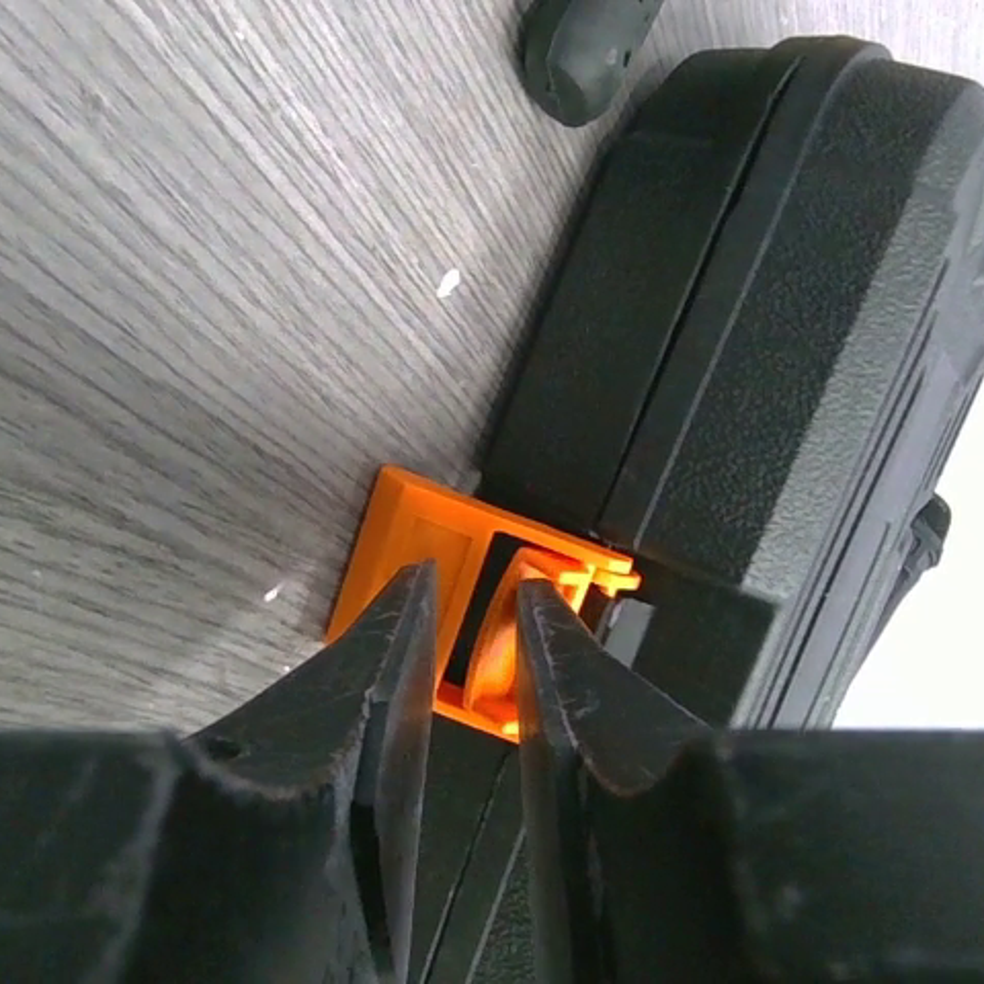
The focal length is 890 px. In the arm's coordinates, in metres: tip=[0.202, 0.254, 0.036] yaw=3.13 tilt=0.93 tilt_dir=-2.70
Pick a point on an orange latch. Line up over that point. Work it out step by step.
Orange latch: at (429, 523)
Going straight down, the gripper lands at: (457, 587)
Error right in the picture ≈ 0.003 m
Error up in the picture ≈ 0.007 m
Picture right, in the arm's axes = (cos(yaw), sin(yaw)) = (cos(3.13), sin(3.13)) = (-1.000, 0.012)
Picture up, in the arm's axes = (-sin(yaw), cos(yaw)) = (-0.012, -1.000)
Move = error right * picture right + error up * picture up = 0.003 * (-1.000, 0.012) + 0.007 * (-0.012, -1.000) = (-0.003, -0.007) m
Goal = tip + move = (0.202, 0.254) + (-0.003, -0.007) = (0.199, 0.247) m
Length of the move = sqrt((-0.003)^2 + (-0.007)^2) = 0.008 m
Lined up before the move (within 0.02 m)? 0.008 < 0.02, so yes
